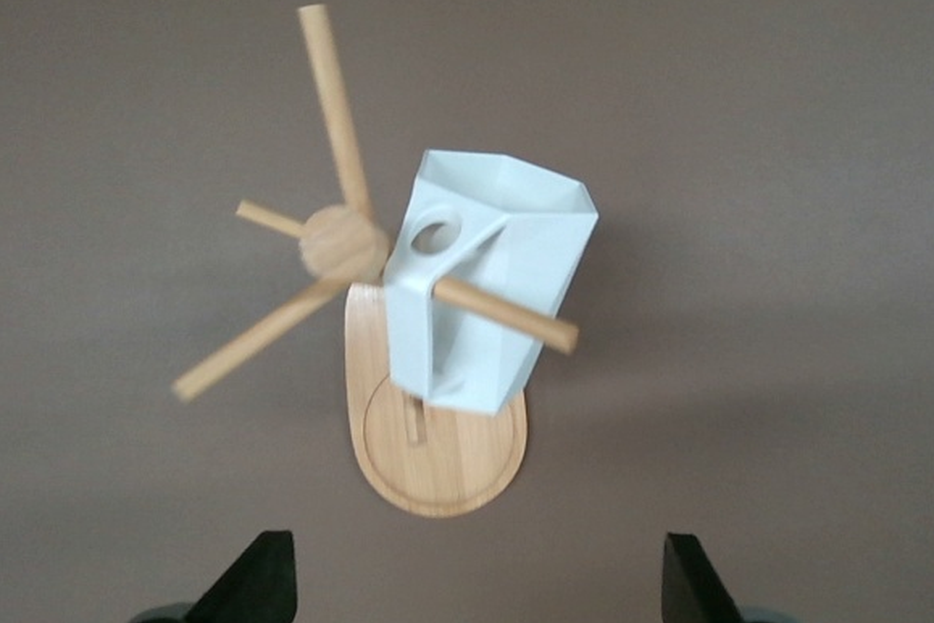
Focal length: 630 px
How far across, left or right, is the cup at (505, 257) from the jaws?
I'd say 5mm to the right.

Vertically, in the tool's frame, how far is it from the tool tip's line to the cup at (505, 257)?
It's 85mm up.

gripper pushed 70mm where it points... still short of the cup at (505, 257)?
yes

